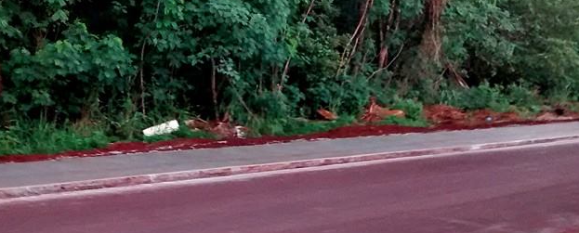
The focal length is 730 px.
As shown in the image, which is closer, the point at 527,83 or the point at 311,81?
the point at 311,81

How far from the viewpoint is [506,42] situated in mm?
27931

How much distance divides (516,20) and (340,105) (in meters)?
11.0

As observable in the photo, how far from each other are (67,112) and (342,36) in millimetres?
9573

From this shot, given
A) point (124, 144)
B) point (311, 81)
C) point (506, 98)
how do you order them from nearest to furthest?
point (124, 144)
point (311, 81)
point (506, 98)

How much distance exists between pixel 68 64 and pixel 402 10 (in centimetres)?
1268

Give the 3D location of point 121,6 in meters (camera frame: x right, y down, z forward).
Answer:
(-3.65, -2.39, 15.56)

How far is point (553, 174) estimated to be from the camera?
1240cm

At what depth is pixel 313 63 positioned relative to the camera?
20941mm

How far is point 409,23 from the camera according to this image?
24.5 metres

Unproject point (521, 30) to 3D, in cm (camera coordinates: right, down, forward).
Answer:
(907, -339, 2926)

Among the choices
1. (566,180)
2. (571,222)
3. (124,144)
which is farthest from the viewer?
(124,144)

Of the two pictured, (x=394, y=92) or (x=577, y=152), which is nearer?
(x=577, y=152)

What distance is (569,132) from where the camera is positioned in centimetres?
2027

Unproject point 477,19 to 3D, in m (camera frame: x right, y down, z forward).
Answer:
(6.41, -3.32, 25.49)

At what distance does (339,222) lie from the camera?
8.29m

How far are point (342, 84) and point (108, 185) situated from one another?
12.4 m

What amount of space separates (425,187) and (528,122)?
44.8 feet

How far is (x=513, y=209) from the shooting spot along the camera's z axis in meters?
9.35

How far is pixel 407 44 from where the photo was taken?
24.9m

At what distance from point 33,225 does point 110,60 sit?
683cm

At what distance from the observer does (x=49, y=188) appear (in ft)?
31.4

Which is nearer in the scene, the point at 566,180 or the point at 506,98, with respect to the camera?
the point at 566,180
